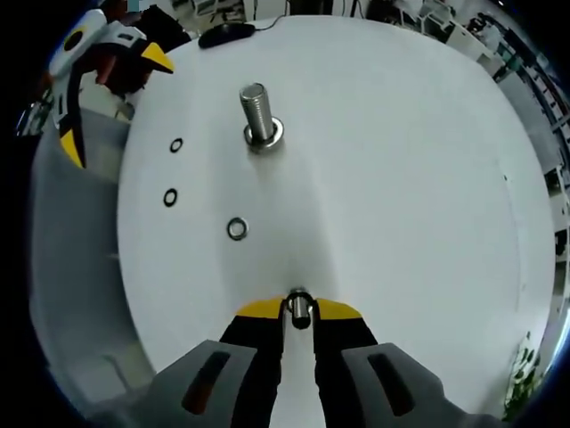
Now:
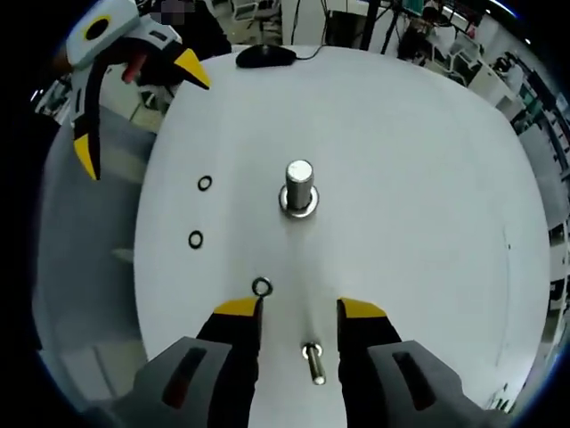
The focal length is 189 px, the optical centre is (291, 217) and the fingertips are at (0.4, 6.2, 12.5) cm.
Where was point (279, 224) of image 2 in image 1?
[247, 160]
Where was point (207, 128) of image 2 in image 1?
[175, 103]
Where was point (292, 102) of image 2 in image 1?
[254, 64]
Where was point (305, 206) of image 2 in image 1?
[270, 136]
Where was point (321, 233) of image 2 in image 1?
[292, 163]
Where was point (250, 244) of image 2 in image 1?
[222, 188]
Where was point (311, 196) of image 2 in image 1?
[275, 126]
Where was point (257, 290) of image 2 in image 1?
[231, 232]
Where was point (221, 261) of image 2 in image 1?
[195, 212]
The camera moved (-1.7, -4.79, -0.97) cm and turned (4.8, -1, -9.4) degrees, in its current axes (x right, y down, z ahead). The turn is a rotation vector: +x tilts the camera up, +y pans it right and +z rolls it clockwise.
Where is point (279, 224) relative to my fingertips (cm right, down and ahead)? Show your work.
Same point in image 1: (247, 160)
Lens distortion: small
Corrected for the turn = (247, 160) rotated by (-4.8, 1, 9.4) degrees = (260, 171)
Parallax in y = 171 − 224 = -53 px
Pixels from centre = 171 − 217 = -46 px
Depth = (focal length × move down − pixels from centre × move ahead) ÷ parallax = (189 × (-4.79) − (-46) × (-0.97)) ÷ (-53) = (-905.31 − 44.62) ÷ (-53) = -949.93 ÷ (-53) = 17.9 cm
Right of the camera = (x − centre x) × depth ÷ focal length = (279 − 291) × 17.9 ÷ 189 = -1.1 cm
Down from the camera = (y − centre y) × depth ÷ focal length = (224 − 217) × 17.9 ÷ 189 = 0.7 cm
From the fingertips = (right, down, depth) − fingertips = (-1.1, 0.7, 17.9) − (0.4, 6.2, 12.5) = (-1.5, -5.5, 5.4) cm
Between the fingers? no
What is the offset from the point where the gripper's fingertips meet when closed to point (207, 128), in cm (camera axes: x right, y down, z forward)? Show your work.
Same point in image 1: (175, 103)
Lens distortion: too large to triangulate
Depth by eye ≈ 21.7 cm
Right of the camera ≈ -11.4 cm
Down from the camera ≈ -12.0 cm
From the fingertips = (right, down, depth) − fingertips = (-11.4, -12.0, 21.7) − (0.4, 6.2, 12.5) = (-11.8, -18.2, 9.2) cm
Between the fingers? no
